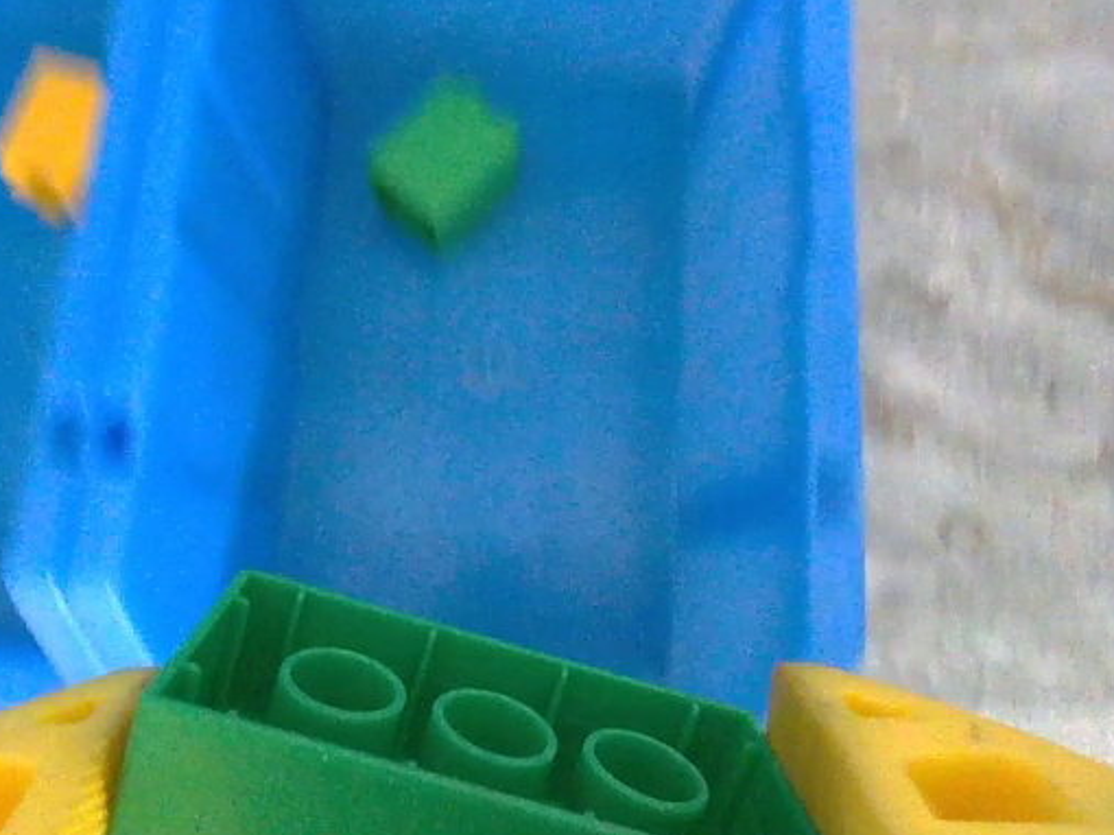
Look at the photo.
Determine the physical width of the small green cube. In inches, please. Approximately 1.9 inches.
